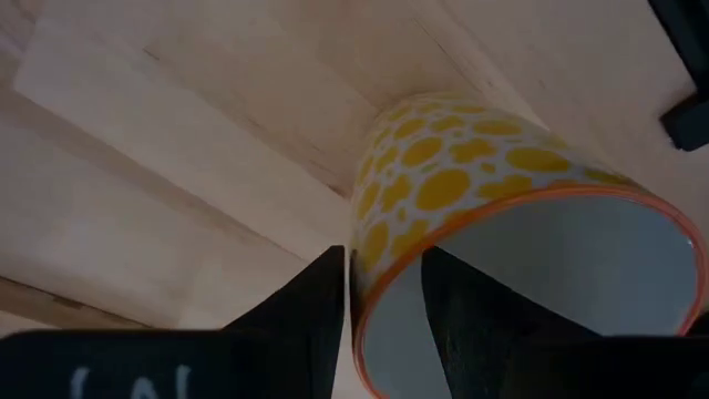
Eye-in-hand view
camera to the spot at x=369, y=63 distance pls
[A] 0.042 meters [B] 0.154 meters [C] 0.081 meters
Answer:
B
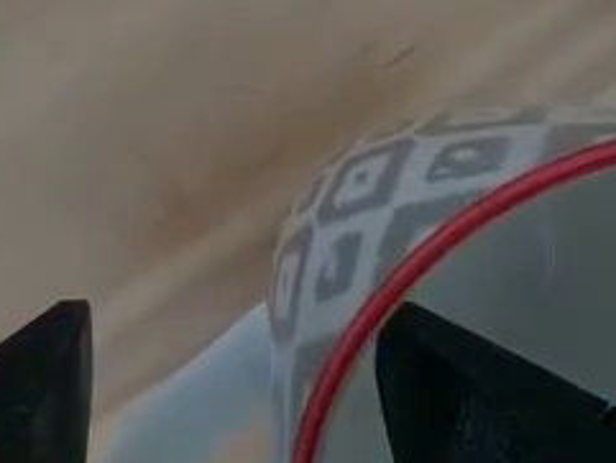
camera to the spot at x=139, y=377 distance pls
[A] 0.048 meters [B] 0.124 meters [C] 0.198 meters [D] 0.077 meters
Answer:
C
